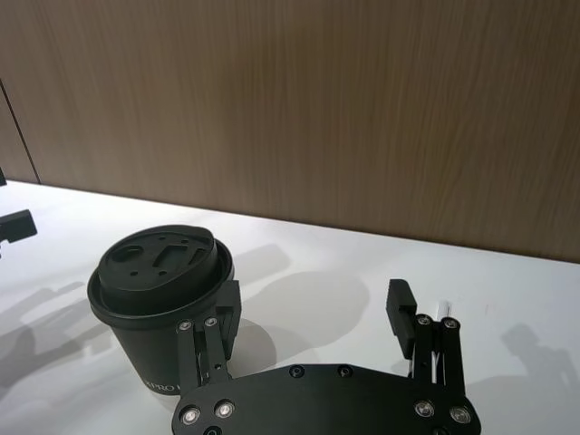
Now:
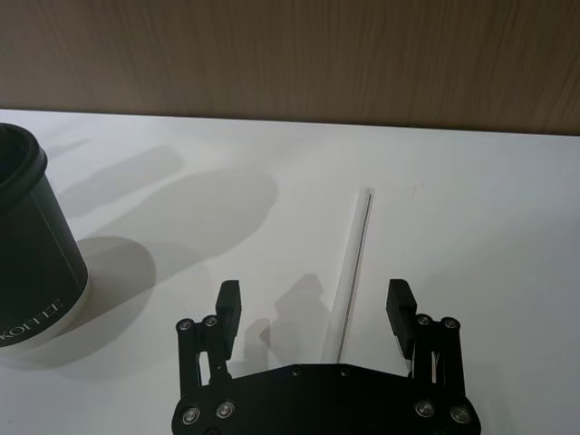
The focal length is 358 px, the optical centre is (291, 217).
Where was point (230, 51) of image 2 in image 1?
[334, 176]
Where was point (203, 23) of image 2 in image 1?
[316, 155]
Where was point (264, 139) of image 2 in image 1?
[354, 246]
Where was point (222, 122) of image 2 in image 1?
[318, 228]
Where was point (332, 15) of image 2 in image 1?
[419, 159]
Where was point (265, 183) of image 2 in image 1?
[358, 286]
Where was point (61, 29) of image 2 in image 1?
[207, 150]
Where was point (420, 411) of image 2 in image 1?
on the gripper
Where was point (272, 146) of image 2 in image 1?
[361, 254]
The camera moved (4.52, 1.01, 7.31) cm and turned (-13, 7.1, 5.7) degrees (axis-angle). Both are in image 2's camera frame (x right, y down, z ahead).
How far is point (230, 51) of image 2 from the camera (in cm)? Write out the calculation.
Same point in image 1: (334, 176)
Lens distortion: small
Corrected for the turn = (334, 176) rotated by (13, -7.1, -5.7) degrees = (282, 88)
Shift in x = 282 - 230 = 52 px
Pixels from centre = 282 - 291 = -9 px
Depth = (focal length * move right - pixels from centre * move ahead) / shift = (358 * 4.52 - (-9) * 7.31) / 52 = (1618.16 - (-65.79)) / 52 = 1683.95 / 52 = 32.4 cm
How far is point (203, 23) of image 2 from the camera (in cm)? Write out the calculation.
Same point in image 1: (316, 155)
Lens distortion: small
Corrected for the turn = (316, 155) rotated by (13, -7.1, -5.7) degrees = (261, 66)
Shift in x = 261 - 203 = 58 px
Pixels from centre = 261 - 291 = -30 px
Depth = (focal length * move right - pixels from centre * move ahead) / shift = (358 * 4.52 - (-30) * 7.31) / 58 = (1618.16 - (-219.3)) / 58 = 1837.46 / 58 = 31.7 cm
